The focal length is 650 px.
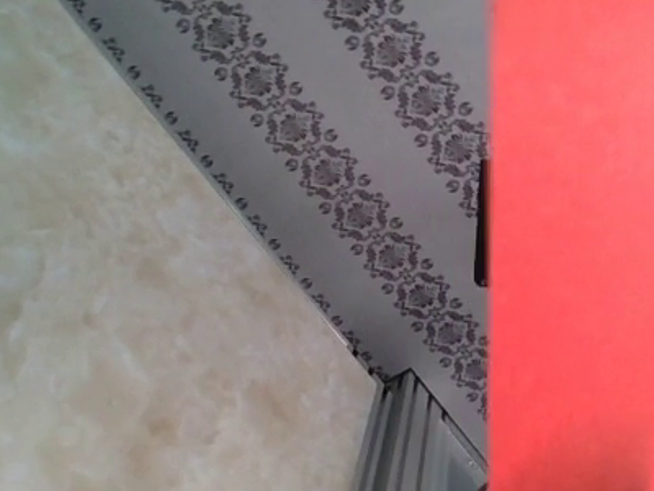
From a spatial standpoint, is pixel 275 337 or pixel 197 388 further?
pixel 275 337

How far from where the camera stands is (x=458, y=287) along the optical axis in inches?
28.91

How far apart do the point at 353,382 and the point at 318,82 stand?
1.019 ft

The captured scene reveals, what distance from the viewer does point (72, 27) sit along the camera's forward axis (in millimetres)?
605

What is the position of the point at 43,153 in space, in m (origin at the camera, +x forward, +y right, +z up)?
(0.484, -0.202, 0.065)

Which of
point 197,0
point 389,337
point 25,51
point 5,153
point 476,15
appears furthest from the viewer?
point 389,337

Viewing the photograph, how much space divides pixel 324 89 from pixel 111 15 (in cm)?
22.9

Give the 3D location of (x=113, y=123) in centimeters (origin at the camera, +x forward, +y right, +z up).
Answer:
(57.3, -18.1, 10.3)

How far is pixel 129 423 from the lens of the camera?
1.334ft

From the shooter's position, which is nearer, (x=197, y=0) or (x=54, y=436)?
(x=54, y=436)

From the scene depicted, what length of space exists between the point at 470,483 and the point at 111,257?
0.501 m

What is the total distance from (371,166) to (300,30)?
15.4cm

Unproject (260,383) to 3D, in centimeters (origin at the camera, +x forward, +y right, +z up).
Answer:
(53.4, -5.4, -11.5)

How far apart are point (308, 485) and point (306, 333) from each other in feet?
0.545

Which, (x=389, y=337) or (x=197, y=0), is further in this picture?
(x=389, y=337)

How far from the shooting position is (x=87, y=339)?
41.8 cm

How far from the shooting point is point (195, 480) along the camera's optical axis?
16.56 inches

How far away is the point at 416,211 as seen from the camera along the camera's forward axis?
71.1cm

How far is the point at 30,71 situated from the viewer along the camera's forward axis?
0.524 m

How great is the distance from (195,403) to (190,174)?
247 millimetres

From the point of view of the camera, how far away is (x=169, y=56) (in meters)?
0.699

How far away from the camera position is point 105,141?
550mm

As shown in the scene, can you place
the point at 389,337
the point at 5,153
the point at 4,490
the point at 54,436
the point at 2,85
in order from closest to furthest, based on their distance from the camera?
1. the point at 4,490
2. the point at 54,436
3. the point at 5,153
4. the point at 2,85
5. the point at 389,337
